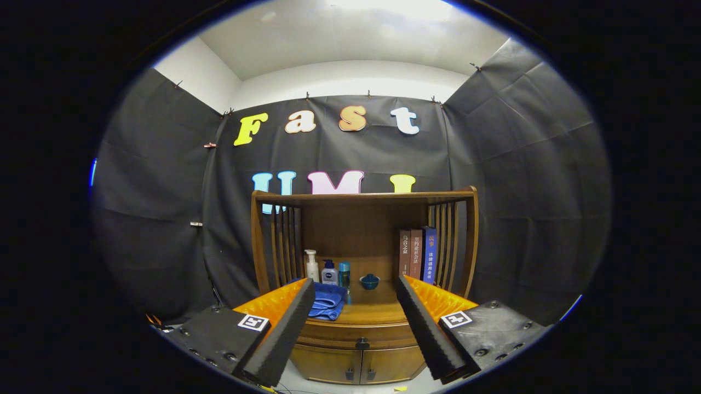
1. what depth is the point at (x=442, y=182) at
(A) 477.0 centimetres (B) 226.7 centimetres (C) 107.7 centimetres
(C) 107.7 centimetres
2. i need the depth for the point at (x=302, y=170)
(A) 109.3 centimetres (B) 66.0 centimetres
(A) 109.3 centimetres
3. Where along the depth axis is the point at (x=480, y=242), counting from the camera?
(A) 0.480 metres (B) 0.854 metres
(B) 0.854 metres
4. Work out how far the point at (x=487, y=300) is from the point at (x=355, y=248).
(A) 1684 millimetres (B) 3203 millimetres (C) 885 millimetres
(C) 885 millimetres
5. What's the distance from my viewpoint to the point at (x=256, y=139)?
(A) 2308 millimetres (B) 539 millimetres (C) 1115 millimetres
(C) 1115 millimetres
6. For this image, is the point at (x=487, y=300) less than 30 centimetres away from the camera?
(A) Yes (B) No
(B) No
